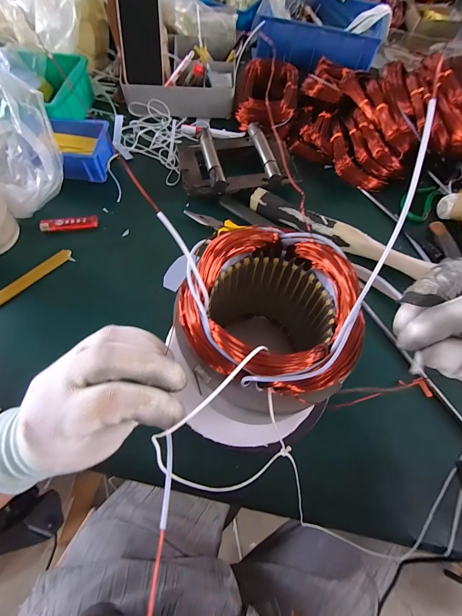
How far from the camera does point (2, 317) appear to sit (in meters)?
0.392

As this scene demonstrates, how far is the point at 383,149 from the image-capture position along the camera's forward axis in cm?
51.0

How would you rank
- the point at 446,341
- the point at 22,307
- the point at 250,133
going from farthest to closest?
the point at 250,133
the point at 22,307
the point at 446,341

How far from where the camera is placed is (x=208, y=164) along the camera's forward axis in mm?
470

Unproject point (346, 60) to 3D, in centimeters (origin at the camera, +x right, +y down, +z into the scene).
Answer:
(28.0, -59.8, 68.8)

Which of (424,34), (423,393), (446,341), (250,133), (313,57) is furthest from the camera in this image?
(424,34)

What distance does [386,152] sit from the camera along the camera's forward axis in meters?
0.507

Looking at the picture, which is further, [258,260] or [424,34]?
[424,34]

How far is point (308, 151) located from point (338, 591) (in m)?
0.729

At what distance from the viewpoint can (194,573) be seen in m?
0.380

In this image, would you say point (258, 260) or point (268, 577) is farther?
point (268, 577)

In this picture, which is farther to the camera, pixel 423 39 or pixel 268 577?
pixel 423 39

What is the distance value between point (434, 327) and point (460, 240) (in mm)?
419

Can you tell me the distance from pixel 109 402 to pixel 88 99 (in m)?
0.704

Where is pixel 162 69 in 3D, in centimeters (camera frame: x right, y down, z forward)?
(-13.3, -46.3, 55.2)

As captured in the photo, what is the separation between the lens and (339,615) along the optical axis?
0.399m

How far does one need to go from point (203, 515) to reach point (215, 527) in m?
0.032

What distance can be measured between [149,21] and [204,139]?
245 mm

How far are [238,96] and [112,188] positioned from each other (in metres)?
0.323

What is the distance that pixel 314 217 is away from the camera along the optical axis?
0.451 m

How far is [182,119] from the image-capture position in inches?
23.61

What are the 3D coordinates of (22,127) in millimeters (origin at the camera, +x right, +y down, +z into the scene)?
(-292, -254, 399)

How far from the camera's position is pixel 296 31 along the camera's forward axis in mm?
661
